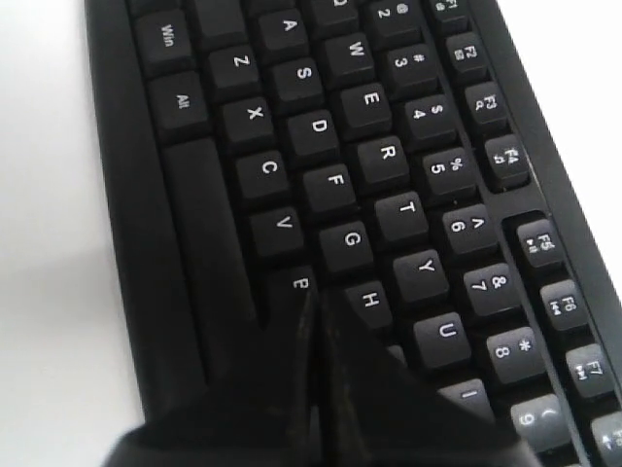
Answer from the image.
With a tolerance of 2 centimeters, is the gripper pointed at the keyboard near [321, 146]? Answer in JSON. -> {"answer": false}
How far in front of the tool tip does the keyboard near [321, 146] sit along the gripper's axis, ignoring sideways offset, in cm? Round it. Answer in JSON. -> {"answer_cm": 5}
